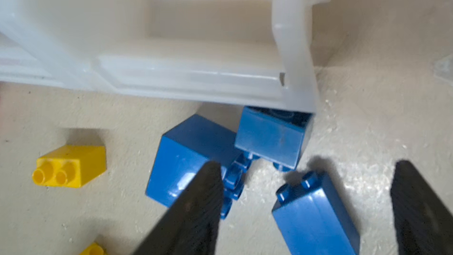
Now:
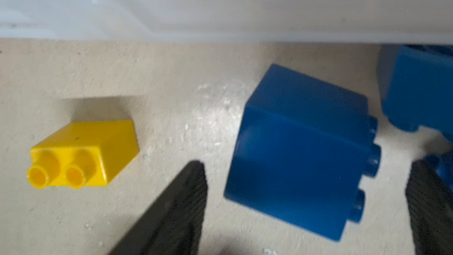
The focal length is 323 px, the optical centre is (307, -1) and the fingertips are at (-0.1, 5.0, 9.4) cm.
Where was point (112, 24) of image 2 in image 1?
[95, 82]
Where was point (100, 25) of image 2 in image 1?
[88, 83]
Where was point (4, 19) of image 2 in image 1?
[36, 73]
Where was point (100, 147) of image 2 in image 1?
[80, 161]
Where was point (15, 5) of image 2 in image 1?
[44, 67]
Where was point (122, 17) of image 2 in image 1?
[100, 80]
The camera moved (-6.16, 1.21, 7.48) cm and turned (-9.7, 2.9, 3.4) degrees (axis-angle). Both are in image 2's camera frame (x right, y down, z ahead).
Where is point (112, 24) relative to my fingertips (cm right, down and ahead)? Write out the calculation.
Same point in image 1: (95, 82)
Lens distortion: small, but non-square pixels can throw off triangulation
Depth by eye ~ 8.7 cm
Right of the camera = (x - centre x) * depth / focal length = (112 - 307) * 8.7 / 323 = -5.3 cm
Down from the camera = (y - centre y) * depth / focal length = (24 - (-1)) * 8.7 / 323 = 0.7 cm
From the fingertips = (right, down, depth) - fingertips = (-5.3, 0.7, 8.7) - (-0.1, 5.0, 9.4) = (-5.2, -4.3, -0.7) cm
Is that point where the fingertips would close? no
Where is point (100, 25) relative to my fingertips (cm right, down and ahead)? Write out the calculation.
Same point in image 1: (88, 83)
Lens distortion: small, but non-square pixels can throw off triangulation
Depth by eye ~ 8.9 cm
Right of the camera = (x - centre x) * depth / focal length = (100 - 307) * 8.9 / 323 = -5.7 cm
Down from the camera = (y - centre y) * depth / focal length = (25 - (-1)) * 8.9 / 323 = 0.7 cm
From the fingertips = (right, down, depth) - fingertips = (-5.7, 0.7, 8.9) - (-0.1, 5.0, 9.4) = (-5.6, -4.3, -0.5) cm
Is that point where the fingertips would close? no
